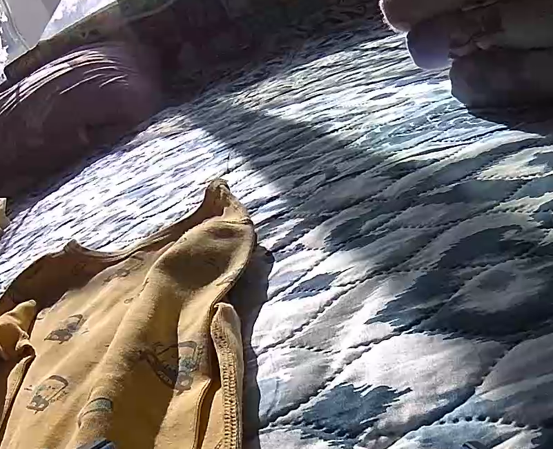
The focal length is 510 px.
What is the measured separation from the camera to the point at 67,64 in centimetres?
143.0

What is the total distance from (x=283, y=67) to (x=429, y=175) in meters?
1.006

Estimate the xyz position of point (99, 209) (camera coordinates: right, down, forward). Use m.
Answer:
(-0.214, -0.024, 0.602)

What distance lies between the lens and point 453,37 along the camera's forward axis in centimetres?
41.5

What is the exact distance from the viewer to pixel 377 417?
164mm

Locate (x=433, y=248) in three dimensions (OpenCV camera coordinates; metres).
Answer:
(0.077, 0.010, 0.243)

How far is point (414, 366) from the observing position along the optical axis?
17.9cm

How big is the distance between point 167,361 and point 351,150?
0.268 m

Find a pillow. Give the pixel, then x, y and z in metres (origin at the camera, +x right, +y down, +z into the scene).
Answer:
(51,110), at (-0.602, -0.329, 1.284)

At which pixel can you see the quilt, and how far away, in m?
[500,305], 0.189 m

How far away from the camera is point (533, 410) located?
0.458 feet

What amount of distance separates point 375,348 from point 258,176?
0.954 ft

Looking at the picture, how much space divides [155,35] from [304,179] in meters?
1.572

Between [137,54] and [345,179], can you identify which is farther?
[137,54]

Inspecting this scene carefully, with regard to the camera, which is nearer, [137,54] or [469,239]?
[469,239]

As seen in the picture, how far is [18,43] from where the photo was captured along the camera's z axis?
5.682 ft

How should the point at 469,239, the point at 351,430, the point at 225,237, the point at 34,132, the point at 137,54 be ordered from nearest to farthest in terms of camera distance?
1. the point at 351,430
2. the point at 469,239
3. the point at 225,237
4. the point at 34,132
5. the point at 137,54

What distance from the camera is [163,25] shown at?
1.741 metres

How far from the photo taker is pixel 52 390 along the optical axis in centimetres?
25.9
